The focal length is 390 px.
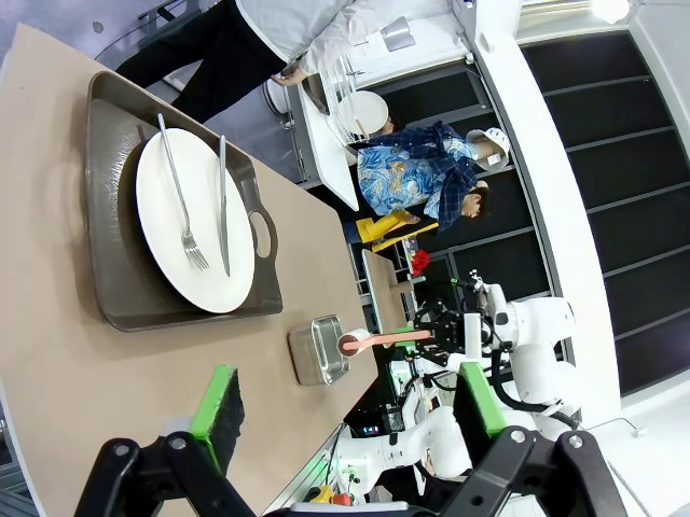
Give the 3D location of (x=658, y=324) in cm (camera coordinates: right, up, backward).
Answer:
(364.9, -69.8, -347.9)

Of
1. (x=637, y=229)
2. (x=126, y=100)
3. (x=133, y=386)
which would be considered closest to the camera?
(x=133, y=386)

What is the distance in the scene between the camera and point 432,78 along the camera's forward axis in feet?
14.75

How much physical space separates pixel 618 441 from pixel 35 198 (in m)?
4.46

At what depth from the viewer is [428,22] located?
14.063 feet

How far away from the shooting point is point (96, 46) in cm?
133.4

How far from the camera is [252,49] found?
101.8 centimetres

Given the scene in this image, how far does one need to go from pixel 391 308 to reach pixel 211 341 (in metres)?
2.10

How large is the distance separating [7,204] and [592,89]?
16.930 ft

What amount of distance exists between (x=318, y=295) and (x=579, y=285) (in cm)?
393.2

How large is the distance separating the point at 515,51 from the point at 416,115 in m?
1.54

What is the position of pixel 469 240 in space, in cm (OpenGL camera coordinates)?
(149.0, 28.4, -449.3)

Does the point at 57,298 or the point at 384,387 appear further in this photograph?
the point at 384,387

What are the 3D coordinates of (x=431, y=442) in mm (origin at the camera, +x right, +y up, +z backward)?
(257, -519, -1048)

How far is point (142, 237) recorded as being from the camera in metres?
0.40

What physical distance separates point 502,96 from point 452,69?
777 millimetres

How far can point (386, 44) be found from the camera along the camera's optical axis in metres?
4.12

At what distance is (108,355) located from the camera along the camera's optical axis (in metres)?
0.31

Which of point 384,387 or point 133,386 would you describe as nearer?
point 133,386

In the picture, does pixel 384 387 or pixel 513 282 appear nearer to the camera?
pixel 384 387

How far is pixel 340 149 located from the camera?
1.77 meters

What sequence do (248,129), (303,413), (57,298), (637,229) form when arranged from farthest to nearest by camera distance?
(637,229)
(248,129)
(303,413)
(57,298)

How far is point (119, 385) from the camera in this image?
12.43 inches
